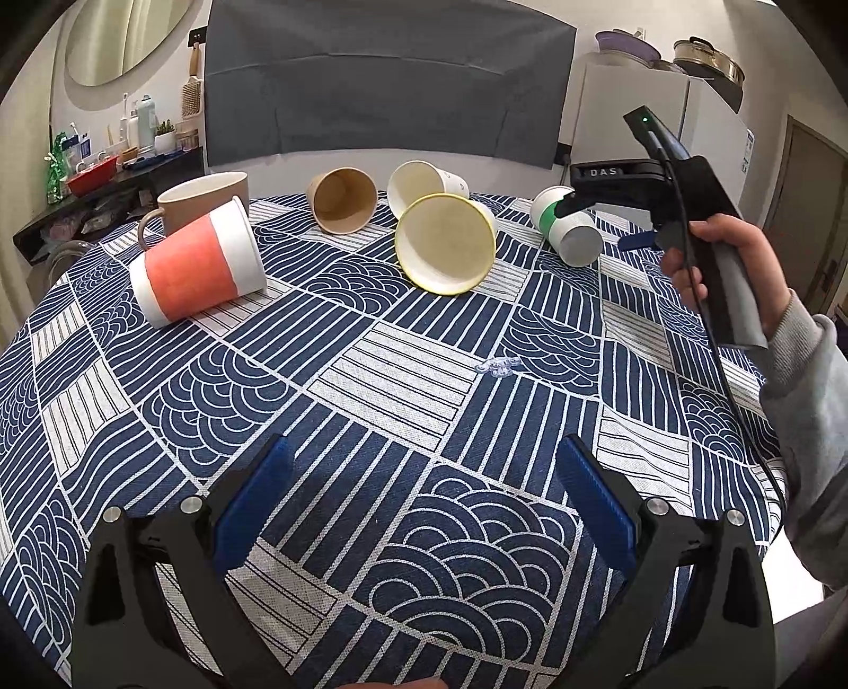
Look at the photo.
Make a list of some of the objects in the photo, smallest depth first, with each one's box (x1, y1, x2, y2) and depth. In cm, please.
1. red and white cup: [129, 197, 267, 328], 16.9 cm
2. beige mug: [137, 172, 249, 251], 20.7 cm
3. yellow rimmed paper cup: [395, 193, 496, 296], 23.4 cm
4. brown paper cup: [307, 168, 378, 235], 32.2 cm
5. white paper cup: [387, 161, 470, 219], 32.7 cm

